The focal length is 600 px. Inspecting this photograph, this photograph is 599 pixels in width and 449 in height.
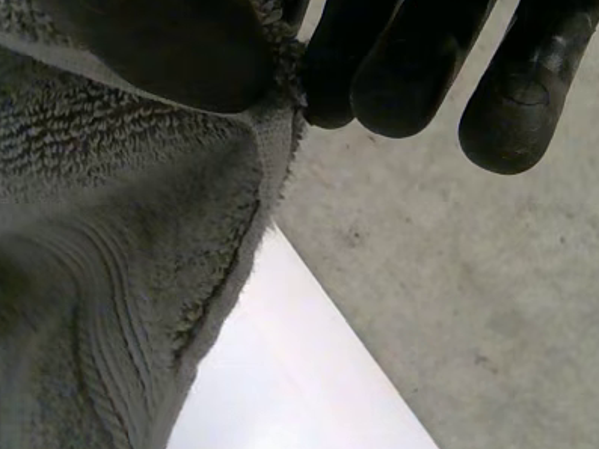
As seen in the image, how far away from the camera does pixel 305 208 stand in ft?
2.480

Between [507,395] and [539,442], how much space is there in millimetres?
59

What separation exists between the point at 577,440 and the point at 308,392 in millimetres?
299

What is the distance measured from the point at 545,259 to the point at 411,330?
0.578 feet

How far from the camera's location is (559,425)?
25.87 inches

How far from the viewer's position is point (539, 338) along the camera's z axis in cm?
65.5

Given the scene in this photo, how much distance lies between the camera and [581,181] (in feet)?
2.021

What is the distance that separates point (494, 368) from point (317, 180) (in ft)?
0.988

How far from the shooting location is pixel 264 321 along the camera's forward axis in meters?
0.647

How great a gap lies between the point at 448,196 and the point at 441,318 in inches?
5.62

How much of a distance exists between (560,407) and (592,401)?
0.110 ft

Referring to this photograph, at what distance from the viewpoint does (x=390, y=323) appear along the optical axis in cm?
72.6

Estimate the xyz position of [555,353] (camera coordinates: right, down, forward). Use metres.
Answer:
(0.278, 0.139, 0.649)

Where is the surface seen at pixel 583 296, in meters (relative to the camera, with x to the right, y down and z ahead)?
(0.302, 0.076, 0.630)

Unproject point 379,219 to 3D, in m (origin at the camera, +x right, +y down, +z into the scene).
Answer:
(0.096, -0.007, 0.717)

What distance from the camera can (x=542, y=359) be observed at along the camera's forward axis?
0.656 m

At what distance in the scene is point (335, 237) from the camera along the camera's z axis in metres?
0.743

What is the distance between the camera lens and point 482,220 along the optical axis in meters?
0.665
